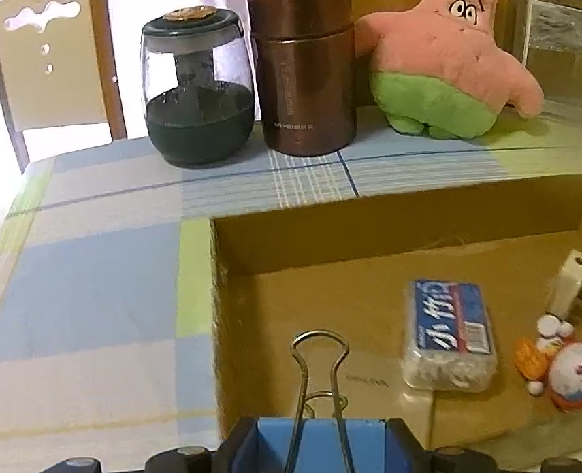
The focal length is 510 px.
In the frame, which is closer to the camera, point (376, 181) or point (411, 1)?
point (376, 181)

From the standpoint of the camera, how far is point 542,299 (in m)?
0.374

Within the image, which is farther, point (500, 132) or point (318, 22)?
point (500, 132)

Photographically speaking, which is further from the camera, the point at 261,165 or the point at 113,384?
the point at 261,165

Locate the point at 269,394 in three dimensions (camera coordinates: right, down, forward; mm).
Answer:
(-15, 104, 326)

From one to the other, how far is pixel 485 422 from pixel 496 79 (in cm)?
39.3

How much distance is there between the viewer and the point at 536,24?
1.901 feet

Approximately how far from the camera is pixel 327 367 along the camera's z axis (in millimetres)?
339

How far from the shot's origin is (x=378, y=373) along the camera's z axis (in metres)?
0.324

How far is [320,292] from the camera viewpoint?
399 mm

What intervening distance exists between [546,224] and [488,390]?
0.642 feet

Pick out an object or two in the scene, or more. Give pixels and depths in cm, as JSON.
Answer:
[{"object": "blue binder clip", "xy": [319, 459], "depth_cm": 13.5}, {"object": "Doraemon charm", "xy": [576, 373], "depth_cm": 26.8}, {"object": "brown canister", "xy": [302, 64], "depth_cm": 51.5}, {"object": "Patrick plush", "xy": [446, 57], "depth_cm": 51.0}, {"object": "white plug adapter", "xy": [572, 282], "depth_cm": 32.4}, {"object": "chair", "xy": [54, 57], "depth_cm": 110.5}]

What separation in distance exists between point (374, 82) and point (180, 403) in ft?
1.369

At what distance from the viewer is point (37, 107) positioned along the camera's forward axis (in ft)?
3.925

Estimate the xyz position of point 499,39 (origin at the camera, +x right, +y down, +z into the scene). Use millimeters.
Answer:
(276, -277, 615)

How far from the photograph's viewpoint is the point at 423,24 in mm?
529

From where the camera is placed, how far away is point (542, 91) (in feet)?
2.002

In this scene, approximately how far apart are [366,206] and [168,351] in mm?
187
